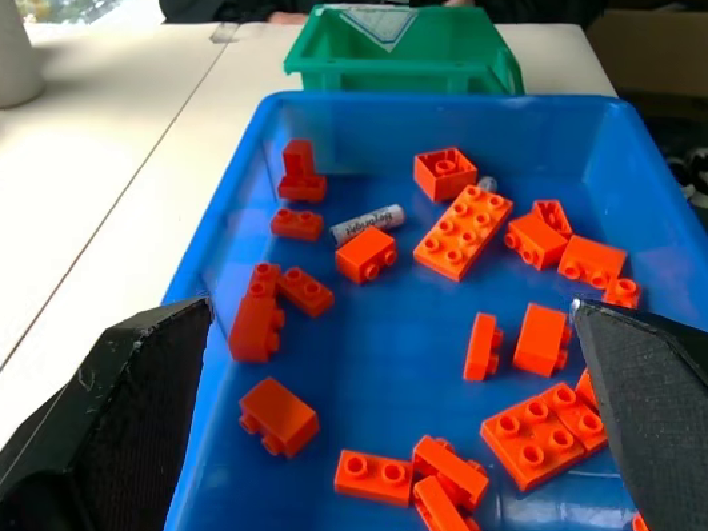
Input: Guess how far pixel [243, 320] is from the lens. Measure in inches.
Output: About 10.0 inches
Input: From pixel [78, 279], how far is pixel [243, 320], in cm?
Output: About 12.4 centimetres
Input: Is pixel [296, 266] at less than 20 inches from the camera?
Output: Yes
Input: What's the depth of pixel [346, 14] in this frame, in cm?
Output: About 42.8 centimetres
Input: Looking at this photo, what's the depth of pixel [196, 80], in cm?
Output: About 51.2 centimetres
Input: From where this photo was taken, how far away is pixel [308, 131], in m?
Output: About 0.352 metres
